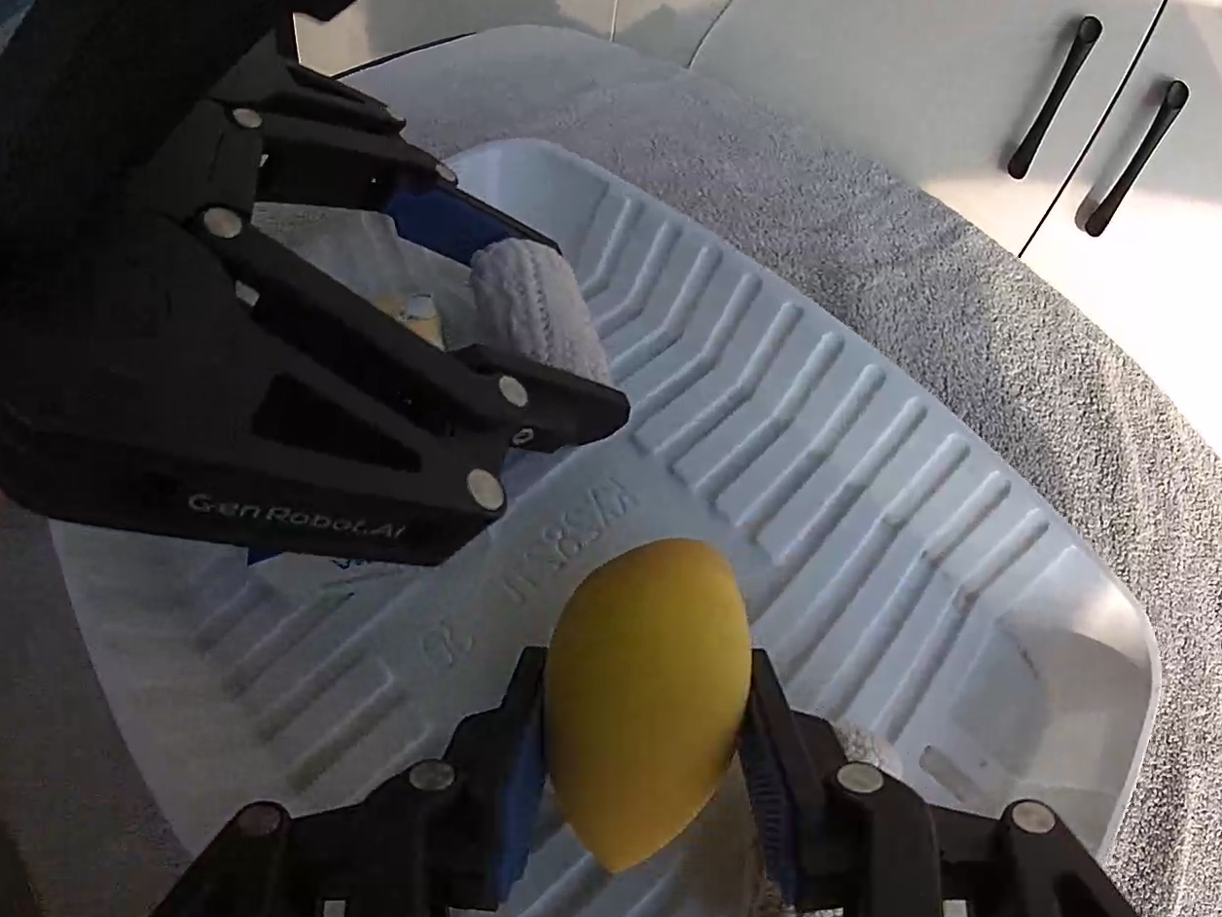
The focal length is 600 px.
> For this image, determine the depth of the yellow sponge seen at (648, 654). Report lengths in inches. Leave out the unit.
3.7
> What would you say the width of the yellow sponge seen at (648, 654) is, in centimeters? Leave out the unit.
3.4
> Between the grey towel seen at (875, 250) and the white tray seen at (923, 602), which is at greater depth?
grey towel
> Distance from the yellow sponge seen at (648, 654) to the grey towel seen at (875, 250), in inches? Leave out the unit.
8.7
